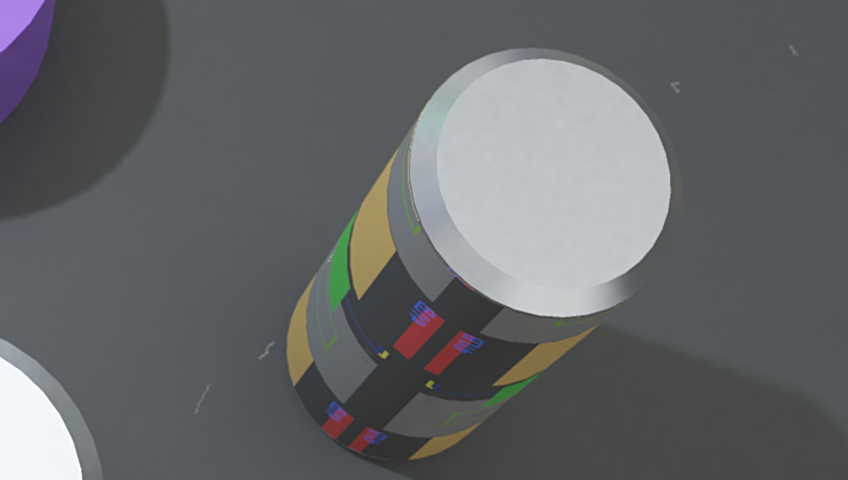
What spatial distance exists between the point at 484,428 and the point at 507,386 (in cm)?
7.7

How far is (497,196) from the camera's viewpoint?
355mm

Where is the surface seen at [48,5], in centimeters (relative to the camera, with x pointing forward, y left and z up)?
(44.9, 8.6, 5.4)

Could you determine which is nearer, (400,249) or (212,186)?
(400,249)

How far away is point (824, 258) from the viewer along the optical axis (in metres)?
0.521

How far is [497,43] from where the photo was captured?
1.696 feet

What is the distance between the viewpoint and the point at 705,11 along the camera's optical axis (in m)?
0.536

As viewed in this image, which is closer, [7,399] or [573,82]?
[7,399]

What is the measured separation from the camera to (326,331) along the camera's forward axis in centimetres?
43.0

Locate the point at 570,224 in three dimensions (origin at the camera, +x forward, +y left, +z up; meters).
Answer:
(0.356, -0.027, 0.003)

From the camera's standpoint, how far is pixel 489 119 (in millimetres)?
359

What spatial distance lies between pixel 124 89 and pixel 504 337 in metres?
0.159

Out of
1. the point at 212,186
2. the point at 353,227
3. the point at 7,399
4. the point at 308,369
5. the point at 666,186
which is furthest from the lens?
the point at 212,186

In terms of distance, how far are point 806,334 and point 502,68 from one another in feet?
0.594

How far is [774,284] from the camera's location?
1.689 ft

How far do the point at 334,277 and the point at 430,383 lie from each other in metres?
0.033

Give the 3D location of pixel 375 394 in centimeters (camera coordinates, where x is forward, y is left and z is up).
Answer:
(42.6, 1.1, -3.4)

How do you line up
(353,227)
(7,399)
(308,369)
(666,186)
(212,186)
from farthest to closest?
(212,186), (308,369), (353,227), (666,186), (7,399)

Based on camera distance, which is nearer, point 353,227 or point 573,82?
point 573,82

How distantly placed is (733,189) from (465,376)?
0.151 m

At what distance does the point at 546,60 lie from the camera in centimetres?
36.6

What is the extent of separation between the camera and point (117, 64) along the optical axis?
0.489 m
